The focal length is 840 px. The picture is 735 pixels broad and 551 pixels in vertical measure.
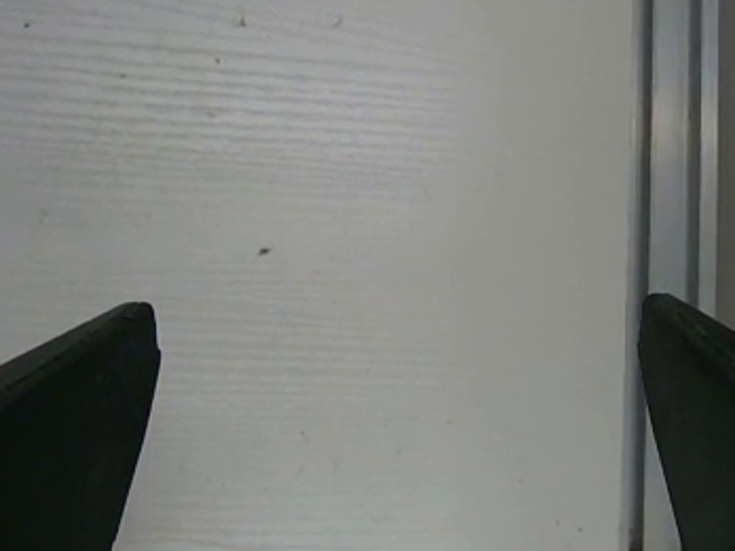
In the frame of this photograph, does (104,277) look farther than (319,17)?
No

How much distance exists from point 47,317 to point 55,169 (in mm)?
50

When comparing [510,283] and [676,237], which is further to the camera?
[676,237]

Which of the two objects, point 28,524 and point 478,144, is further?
point 478,144

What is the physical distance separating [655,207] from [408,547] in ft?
0.615

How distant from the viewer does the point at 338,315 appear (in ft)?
1.066

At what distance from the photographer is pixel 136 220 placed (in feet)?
0.987

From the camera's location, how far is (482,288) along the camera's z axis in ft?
1.128

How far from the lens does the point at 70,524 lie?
0.388 feet

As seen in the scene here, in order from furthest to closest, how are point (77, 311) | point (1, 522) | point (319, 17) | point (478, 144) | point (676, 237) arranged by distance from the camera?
1. point (676, 237)
2. point (478, 144)
3. point (319, 17)
4. point (77, 311)
5. point (1, 522)

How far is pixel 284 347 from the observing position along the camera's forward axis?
319 mm

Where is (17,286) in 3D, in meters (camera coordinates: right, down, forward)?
(-0.117, 0.003, 0.289)

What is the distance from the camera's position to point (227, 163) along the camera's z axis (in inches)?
12.21

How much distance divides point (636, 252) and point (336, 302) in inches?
5.73

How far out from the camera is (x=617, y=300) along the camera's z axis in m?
0.365

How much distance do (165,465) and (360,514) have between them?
7.6 cm

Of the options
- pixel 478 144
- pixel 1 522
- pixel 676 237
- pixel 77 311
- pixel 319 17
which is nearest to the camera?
pixel 1 522

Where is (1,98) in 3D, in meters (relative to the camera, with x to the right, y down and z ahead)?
(-0.123, -0.060, 0.286)

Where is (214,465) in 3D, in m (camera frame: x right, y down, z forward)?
(-0.055, 0.068, 0.311)

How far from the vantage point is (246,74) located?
1.022 ft

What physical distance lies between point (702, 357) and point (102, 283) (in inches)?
9.08

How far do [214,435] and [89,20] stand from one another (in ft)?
0.507

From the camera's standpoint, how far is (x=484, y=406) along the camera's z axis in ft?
1.132
